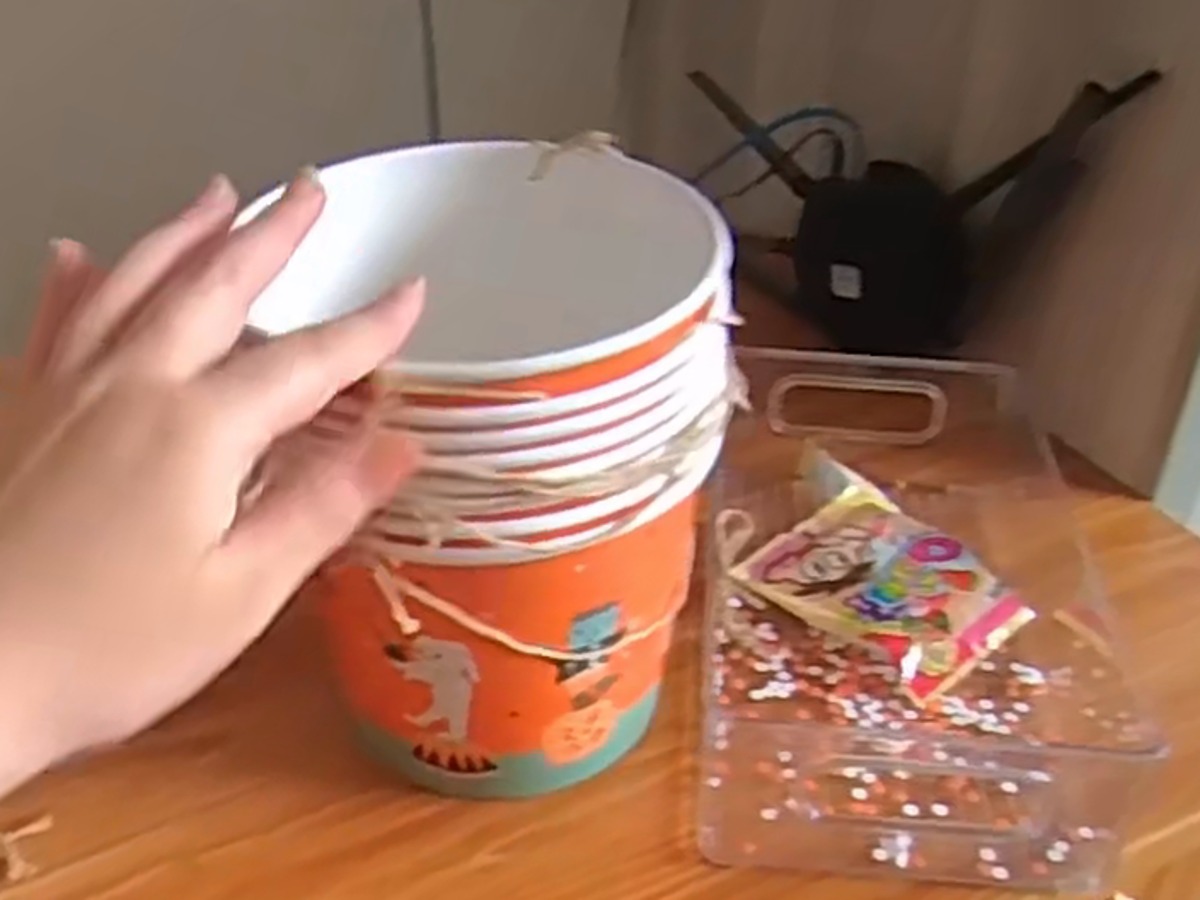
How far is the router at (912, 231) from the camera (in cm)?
72.2
